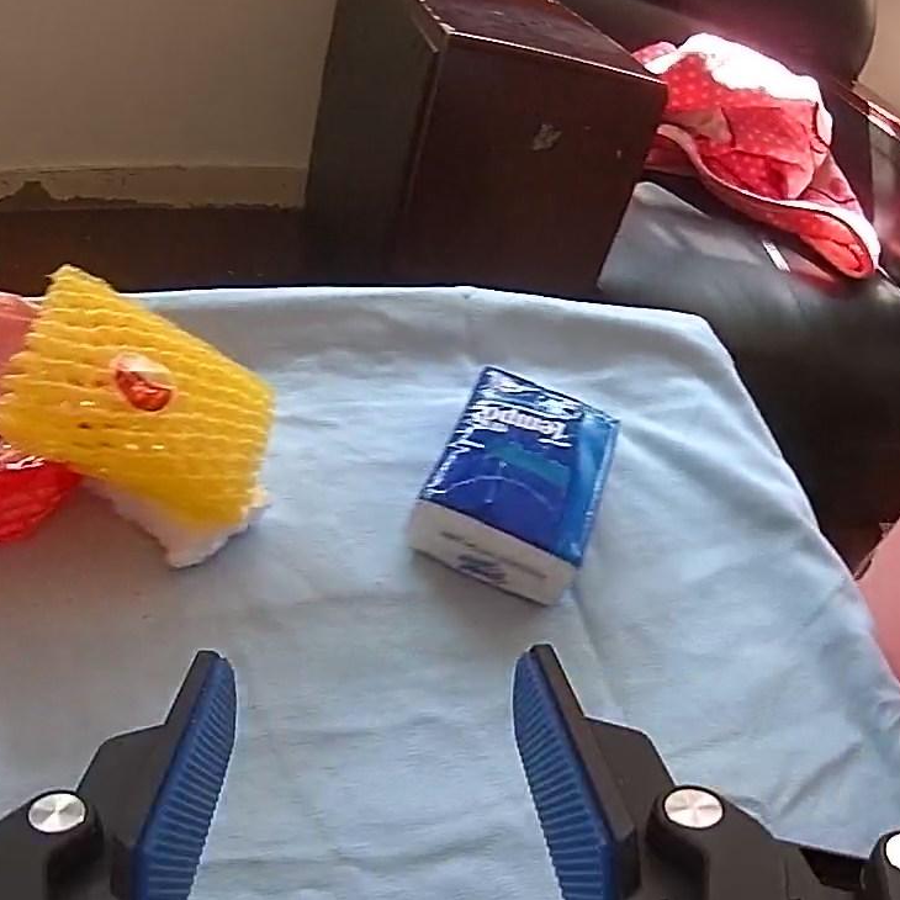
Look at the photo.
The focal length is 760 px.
**For the shortest reach from an image edge to the light blue cloth at (x=17, y=750), should the arm enter from the left or right edge?
A) left
B) right**
A

**If only the left half of the picture were blacked out, would the light blue cloth at (x=17, y=750) be mostly blacked out too?
A) no
B) yes**
B

